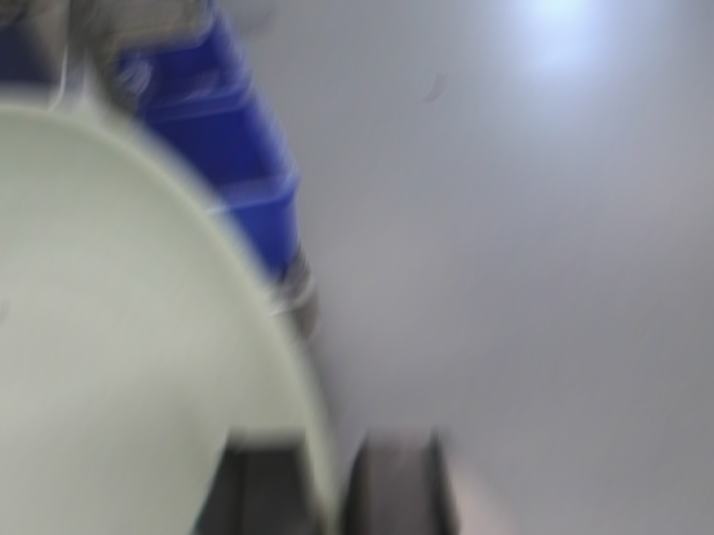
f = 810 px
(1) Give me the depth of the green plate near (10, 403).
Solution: 0.6 ft.
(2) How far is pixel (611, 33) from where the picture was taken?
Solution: 7.7 ft.
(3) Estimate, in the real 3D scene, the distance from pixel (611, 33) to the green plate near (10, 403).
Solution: 8.0 ft.
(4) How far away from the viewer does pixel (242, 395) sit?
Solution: 0.5 ft.
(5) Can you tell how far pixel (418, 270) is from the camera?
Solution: 5.4 ft.
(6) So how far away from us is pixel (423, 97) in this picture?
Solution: 7.2 ft.
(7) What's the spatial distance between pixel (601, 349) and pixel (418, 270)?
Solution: 1.3 ft.
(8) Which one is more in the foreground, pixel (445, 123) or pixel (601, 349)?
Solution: Pixel (601, 349).
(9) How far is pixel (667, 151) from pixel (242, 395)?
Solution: 6.1 ft.
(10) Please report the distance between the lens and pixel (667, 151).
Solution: 6.0 ft.
